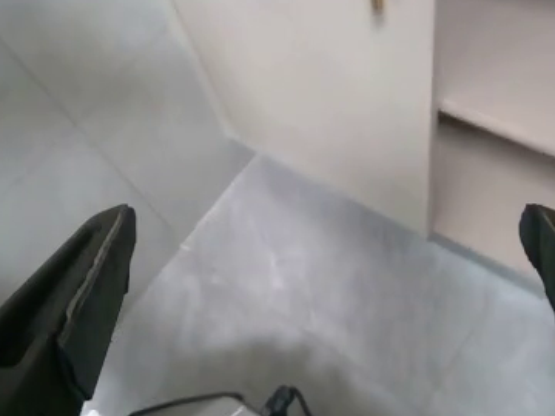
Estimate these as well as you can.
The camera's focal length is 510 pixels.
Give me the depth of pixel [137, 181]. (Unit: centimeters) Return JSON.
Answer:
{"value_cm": 82.4}
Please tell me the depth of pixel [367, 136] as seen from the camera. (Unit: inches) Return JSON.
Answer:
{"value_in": 23.7}
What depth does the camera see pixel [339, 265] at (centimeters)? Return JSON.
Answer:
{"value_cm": 95.4}
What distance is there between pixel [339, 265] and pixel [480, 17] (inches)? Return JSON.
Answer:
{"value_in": 19.6}
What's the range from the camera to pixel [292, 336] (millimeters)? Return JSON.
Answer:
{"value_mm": 928}
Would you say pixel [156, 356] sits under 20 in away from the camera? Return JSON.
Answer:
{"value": false}
